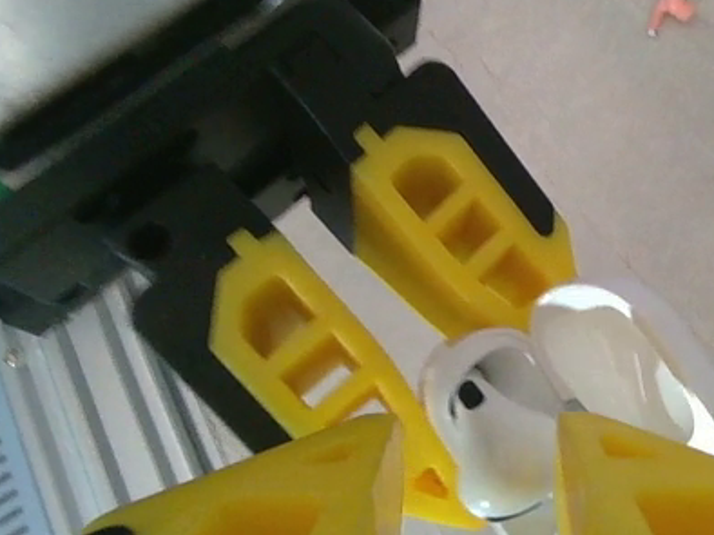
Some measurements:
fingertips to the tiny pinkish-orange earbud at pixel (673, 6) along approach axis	36cm.
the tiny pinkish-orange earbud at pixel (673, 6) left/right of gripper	Right.
